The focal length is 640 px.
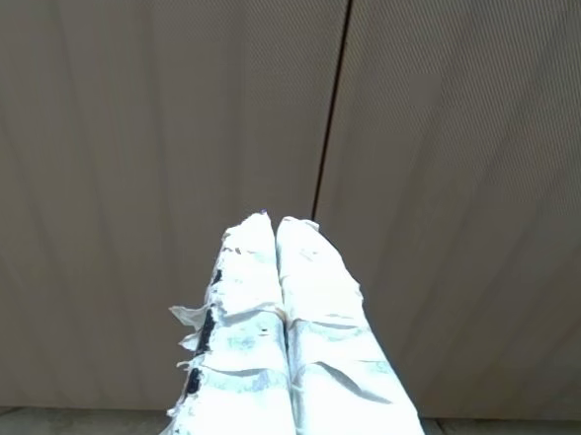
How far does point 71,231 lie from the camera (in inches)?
17.33

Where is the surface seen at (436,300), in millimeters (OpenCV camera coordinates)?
(115, 68, 527)

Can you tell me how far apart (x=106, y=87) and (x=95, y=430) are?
19.63 inches

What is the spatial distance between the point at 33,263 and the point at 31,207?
6.8cm

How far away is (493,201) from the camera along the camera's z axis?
435 millimetres

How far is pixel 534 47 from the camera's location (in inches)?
13.51

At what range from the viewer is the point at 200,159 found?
1.286 feet

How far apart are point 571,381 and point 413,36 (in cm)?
45.7

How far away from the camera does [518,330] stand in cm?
57.0

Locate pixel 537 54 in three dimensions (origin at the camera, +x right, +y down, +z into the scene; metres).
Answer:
(0.122, -0.081, 0.346)

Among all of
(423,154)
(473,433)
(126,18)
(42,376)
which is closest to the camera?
(126,18)

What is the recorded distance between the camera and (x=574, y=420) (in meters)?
0.78

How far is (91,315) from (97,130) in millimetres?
216

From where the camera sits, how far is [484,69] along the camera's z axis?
1.156 ft

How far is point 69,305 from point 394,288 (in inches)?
10.43

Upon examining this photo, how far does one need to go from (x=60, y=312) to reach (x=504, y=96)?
374mm

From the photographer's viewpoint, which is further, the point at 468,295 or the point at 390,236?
the point at 468,295

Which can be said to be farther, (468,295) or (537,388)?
(537,388)

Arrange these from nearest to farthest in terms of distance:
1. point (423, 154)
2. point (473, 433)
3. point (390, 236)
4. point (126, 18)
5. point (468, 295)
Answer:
point (126, 18), point (423, 154), point (390, 236), point (468, 295), point (473, 433)

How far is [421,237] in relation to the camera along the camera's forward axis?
461 mm

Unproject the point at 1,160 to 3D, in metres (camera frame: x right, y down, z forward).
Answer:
(-0.179, -0.036, 0.382)

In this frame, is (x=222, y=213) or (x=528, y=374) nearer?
(x=222, y=213)

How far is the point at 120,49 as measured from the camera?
12.96 inches
